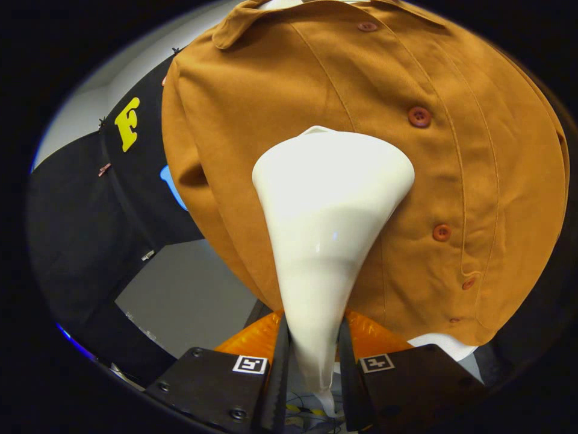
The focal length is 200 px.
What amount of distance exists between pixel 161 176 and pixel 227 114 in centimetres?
90.1

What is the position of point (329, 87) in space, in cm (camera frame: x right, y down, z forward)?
(2.4, -10.5, 10.7)

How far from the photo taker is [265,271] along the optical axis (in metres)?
0.186

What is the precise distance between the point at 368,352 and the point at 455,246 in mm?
129

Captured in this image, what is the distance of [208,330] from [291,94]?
29.7cm

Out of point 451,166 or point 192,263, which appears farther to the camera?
point 192,263

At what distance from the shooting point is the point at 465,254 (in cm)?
12.0

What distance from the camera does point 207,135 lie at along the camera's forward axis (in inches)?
5.97

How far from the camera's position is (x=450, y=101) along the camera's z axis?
78 millimetres

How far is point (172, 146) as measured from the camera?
0.528 ft

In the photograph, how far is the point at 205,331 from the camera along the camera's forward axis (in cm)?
19.8

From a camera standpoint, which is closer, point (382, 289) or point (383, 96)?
point (383, 96)

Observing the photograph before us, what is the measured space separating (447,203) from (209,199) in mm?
204

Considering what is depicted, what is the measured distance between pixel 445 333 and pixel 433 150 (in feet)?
0.828

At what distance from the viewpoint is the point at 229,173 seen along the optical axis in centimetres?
16.1

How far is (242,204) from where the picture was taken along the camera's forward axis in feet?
0.548

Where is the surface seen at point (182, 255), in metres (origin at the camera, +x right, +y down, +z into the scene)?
(-0.277, 0.109, 0.447)

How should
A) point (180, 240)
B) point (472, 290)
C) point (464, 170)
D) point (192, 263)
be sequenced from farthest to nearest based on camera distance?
point (180, 240) > point (192, 263) > point (472, 290) > point (464, 170)

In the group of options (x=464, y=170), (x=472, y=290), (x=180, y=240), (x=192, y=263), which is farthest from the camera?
(x=180, y=240)

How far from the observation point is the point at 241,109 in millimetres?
132

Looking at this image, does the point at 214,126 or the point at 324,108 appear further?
the point at 214,126

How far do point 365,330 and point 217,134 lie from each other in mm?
198

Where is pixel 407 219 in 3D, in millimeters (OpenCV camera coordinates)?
(89, 2, 129)
